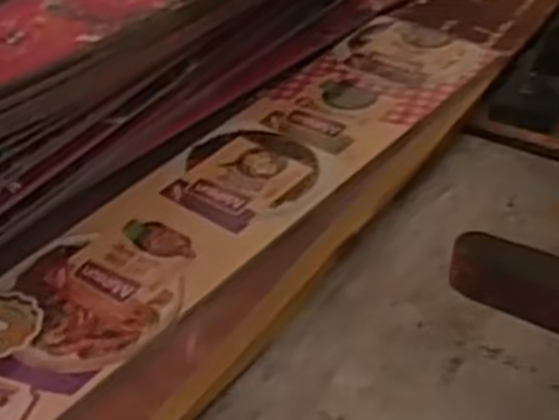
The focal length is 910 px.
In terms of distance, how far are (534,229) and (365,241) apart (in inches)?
4.65

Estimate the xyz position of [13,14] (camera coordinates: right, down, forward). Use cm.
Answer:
(-20.5, -15.1, 68.7)

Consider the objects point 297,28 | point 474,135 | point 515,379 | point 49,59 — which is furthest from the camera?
point 297,28

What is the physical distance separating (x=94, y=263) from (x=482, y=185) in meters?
0.286

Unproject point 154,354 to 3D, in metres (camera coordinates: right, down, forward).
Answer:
(-0.075, 0.087, 0.540)

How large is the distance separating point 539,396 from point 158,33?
37.6 cm

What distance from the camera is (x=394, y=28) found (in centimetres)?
82.8

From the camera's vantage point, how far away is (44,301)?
581 mm

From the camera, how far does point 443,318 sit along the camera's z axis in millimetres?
574

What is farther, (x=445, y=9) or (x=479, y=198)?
(x=445, y=9)

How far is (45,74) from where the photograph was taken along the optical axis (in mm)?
621

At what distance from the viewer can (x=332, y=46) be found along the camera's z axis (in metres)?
0.809

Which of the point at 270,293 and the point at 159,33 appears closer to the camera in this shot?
the point at 270,293

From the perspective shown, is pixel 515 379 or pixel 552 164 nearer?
pixel 515 379

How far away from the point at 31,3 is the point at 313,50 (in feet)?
0.811

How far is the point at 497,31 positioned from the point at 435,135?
0.547 ft

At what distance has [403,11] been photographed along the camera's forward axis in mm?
852

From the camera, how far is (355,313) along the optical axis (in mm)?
577

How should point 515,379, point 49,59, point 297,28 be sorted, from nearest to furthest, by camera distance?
point 515,379 → point 49,59 → point 297,28

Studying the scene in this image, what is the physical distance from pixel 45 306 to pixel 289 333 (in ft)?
0.518

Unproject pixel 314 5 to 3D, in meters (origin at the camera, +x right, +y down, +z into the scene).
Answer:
(0.032, -0.188, 0.836)

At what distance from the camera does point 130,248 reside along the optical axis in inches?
24.37

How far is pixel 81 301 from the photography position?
57.9cm
